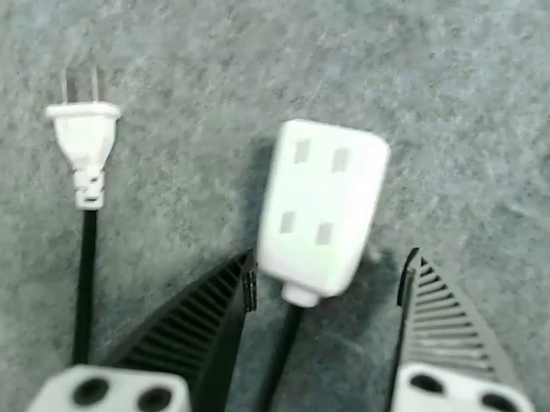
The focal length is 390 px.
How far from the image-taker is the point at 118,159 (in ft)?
0.498

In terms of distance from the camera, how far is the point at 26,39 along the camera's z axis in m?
0.162

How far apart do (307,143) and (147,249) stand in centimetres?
7.6

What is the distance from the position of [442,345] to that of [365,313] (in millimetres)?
49

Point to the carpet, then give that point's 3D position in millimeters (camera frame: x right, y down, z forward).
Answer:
[483, 85], at (67, -39, 125)

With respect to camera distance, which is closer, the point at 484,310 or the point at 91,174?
the point at 484,310

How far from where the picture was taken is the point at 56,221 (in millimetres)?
156

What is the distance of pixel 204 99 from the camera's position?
5.70 inches

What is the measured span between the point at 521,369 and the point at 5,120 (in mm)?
212

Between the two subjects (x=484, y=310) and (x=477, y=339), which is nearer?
(x=477, y=339)

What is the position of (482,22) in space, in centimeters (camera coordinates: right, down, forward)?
(6.7, -5.9, 12.6)

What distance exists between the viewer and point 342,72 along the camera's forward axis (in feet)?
0.441

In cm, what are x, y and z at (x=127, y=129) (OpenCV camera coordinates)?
(-5.7, -2.9, 15.1)

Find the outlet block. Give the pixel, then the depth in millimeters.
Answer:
[323, 206], 113 millimeters

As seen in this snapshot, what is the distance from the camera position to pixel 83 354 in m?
0.150

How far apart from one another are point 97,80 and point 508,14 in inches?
5.83

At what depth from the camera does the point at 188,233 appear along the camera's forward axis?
14.5cm

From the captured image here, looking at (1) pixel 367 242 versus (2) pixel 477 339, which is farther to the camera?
(1) pixel 367 242

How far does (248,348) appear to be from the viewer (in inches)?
5.44
